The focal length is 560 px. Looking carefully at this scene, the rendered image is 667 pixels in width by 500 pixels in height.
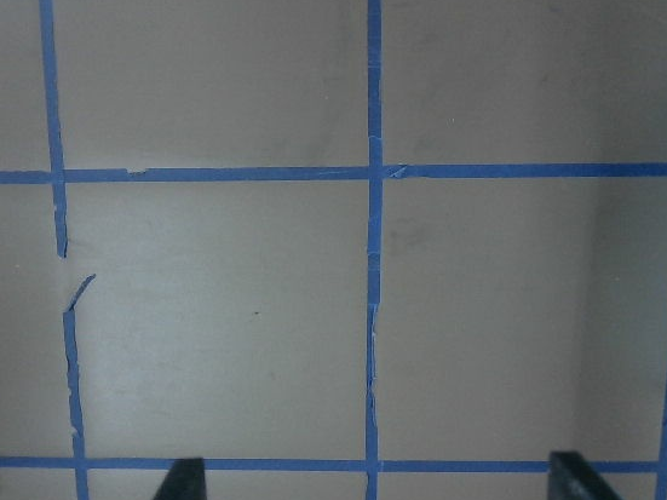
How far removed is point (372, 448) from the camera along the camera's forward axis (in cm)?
46.1

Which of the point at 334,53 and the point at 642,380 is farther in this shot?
the point at 642,380

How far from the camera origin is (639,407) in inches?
17.59

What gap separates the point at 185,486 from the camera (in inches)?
5.03

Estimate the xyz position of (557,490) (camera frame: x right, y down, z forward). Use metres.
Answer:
(0.056, 0.060, 0.138)

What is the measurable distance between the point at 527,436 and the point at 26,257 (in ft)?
1.412

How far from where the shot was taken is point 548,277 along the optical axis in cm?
43.5

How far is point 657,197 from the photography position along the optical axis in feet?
1.385

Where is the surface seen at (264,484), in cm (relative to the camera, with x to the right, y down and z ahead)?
(-5.8, 19.9, 47.0)

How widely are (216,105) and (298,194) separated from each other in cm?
9.0

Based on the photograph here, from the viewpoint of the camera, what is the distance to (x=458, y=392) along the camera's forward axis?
0.451 meters

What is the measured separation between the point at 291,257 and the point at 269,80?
0.135 metres

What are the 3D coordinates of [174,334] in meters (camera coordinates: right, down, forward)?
(-0.129, 0.069, 0.453)

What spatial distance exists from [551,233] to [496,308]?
7.1cm

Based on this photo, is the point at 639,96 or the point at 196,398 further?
the point at 196,398

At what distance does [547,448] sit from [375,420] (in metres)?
0.143

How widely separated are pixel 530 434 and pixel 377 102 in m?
0.293

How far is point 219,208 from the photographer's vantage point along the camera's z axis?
43.7cm

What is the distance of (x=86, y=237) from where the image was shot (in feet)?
1.458

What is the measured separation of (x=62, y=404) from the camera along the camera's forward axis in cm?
46.6

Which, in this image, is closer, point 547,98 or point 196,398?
point 547,98
